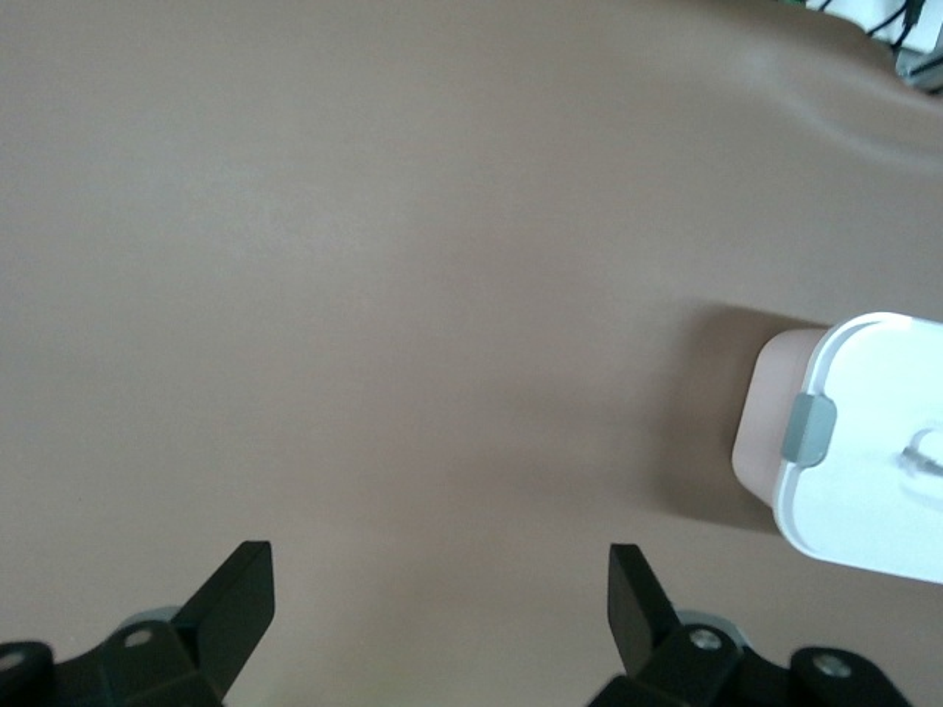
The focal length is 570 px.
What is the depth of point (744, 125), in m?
0.636
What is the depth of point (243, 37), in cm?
58.7
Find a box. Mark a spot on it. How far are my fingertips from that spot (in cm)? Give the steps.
Where the fingertips would meet: at (440, 575), depth ≈ 16.4 cm
Box: at (856, 442), depth ≈ 52.3 cm
Forward = object depth − fingertip depth = 52.3 − 16.4 = 35.9 cm
Right of the fingertips ≈ 36.2 cm
Down from the fingertips ≈ 1.4 cm
Total distance = √(forward² + right² + down²) = √(35.9² + 36.2² + 1.4²) = 51.0 cm
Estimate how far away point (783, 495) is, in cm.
53.2
